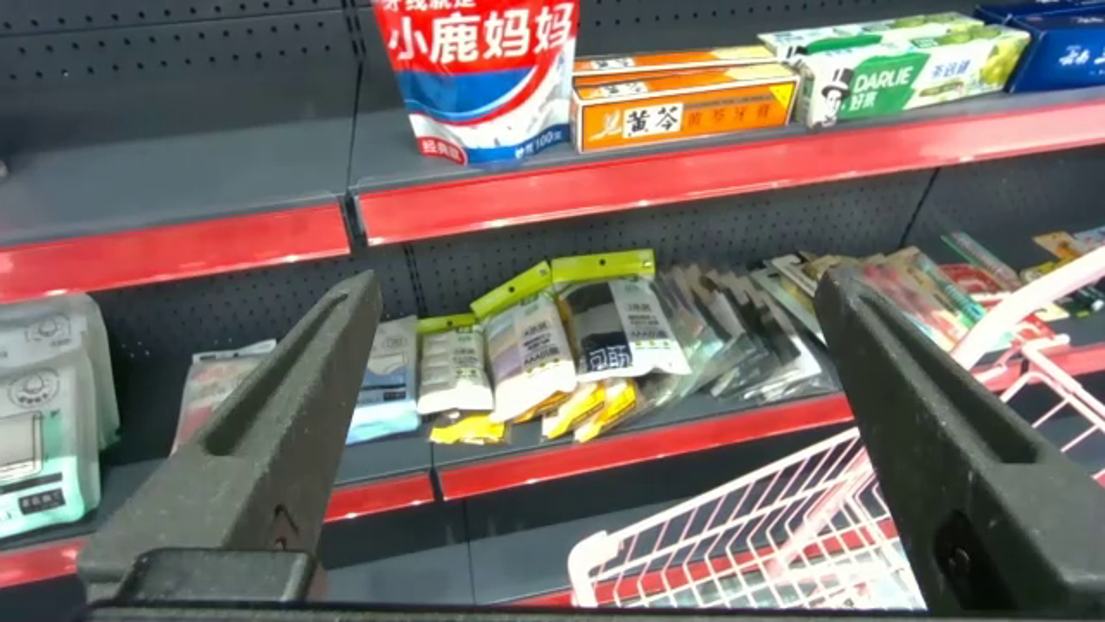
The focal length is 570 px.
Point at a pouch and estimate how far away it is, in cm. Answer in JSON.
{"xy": [475, 71], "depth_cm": 40.5}
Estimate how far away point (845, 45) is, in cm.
51.1
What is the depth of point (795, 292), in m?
0.91
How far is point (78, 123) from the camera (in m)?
0.55
